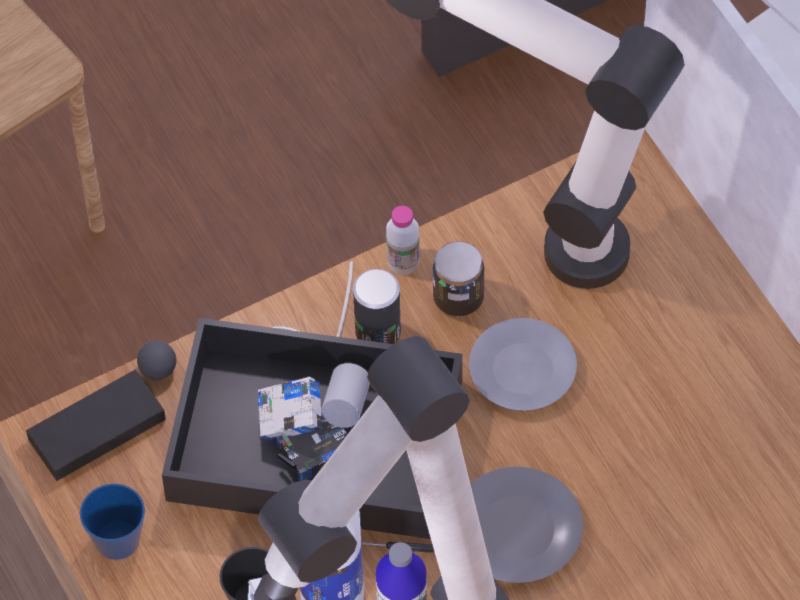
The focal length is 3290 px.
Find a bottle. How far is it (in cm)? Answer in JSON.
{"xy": [403, 241], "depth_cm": 474.0}
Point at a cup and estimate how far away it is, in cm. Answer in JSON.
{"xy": [113, 519], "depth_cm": 459.8}
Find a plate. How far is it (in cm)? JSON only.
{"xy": [526, 523], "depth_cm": 458.8}
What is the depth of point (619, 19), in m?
6.107
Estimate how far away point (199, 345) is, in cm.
467.0
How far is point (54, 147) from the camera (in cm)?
597.3
